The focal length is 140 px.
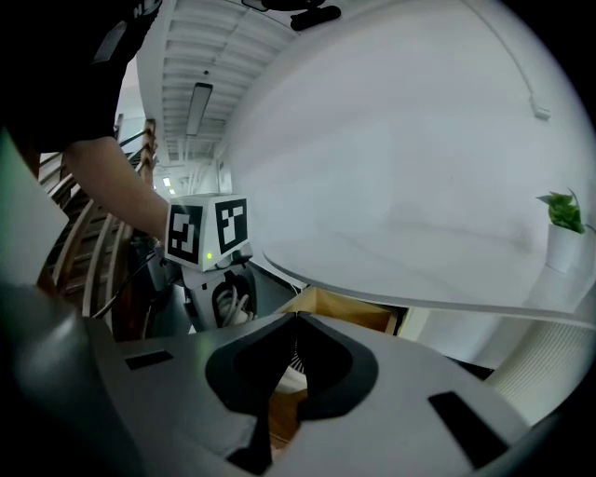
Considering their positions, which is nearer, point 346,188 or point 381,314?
point 381,314

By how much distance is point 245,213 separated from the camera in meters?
0.144

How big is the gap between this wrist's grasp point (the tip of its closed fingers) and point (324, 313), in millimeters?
355

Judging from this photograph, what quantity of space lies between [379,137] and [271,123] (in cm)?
117.8

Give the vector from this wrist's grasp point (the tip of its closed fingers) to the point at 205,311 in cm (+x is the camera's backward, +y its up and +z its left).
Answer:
(-1.1, -2.1, 8.8)

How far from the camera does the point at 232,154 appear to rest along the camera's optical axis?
2.184 meters

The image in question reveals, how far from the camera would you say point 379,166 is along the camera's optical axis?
63.8 centimetres

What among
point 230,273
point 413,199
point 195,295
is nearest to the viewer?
point 195,295

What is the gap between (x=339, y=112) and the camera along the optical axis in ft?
2.339

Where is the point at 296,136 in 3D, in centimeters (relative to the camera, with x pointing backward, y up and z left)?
(-102.5, 85.6, 2.5)

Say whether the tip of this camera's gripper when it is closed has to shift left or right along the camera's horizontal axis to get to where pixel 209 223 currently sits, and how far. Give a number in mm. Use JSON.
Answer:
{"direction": "left", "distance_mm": 62}

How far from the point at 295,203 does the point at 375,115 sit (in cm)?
85.5

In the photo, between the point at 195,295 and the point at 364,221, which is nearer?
the point at 195,295

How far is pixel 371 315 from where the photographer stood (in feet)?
0.964

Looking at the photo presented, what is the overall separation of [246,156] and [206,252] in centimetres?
216.0

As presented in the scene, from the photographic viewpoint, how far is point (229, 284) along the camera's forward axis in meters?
0.155

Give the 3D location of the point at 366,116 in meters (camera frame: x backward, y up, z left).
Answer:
(-0.607, 0.695, -0.381)

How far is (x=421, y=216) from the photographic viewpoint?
1.750 feet

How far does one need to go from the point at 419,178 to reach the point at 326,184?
0.565 metres

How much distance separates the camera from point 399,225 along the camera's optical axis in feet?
2.025

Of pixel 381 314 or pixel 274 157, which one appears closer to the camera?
pixel 381 314

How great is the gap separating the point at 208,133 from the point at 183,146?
0.993m

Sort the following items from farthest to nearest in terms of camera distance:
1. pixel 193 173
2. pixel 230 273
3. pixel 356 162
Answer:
1. pixel 193 173
2. pixel 356 162
3. pixel 230 273

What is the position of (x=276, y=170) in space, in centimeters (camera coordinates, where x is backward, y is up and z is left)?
(-131.2, 68.7, 23.4)

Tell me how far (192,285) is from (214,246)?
0.047 metres

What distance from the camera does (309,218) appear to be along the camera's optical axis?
1.103m

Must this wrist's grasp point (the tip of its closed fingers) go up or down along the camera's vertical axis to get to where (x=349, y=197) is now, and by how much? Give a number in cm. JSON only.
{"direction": "up", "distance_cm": 30.1}
